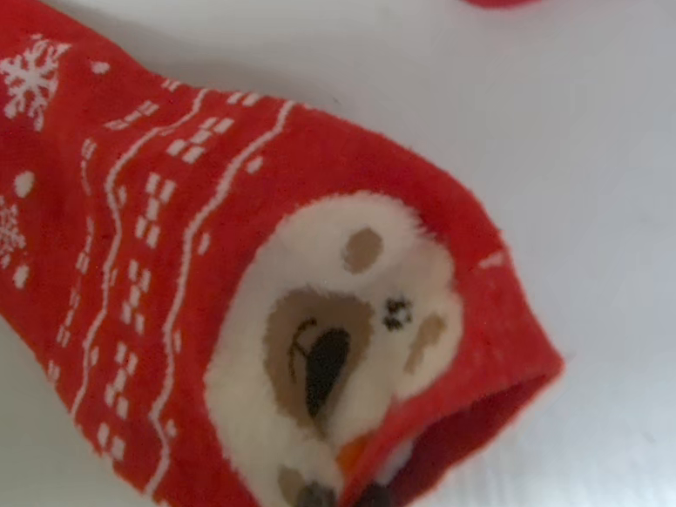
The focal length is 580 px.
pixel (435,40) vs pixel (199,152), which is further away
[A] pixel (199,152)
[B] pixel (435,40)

B

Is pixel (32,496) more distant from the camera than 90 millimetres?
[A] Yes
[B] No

A

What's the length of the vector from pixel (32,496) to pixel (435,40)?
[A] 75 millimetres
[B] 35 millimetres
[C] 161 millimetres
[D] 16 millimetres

C

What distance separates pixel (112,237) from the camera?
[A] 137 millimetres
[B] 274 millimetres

A

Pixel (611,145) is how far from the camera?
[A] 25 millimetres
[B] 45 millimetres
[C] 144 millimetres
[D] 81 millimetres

C

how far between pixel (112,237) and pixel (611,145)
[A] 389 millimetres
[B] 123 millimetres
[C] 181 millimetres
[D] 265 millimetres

B

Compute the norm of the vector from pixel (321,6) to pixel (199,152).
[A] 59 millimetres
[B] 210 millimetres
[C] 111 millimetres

A

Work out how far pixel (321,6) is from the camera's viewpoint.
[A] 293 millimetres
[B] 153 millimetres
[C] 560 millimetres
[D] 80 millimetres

B

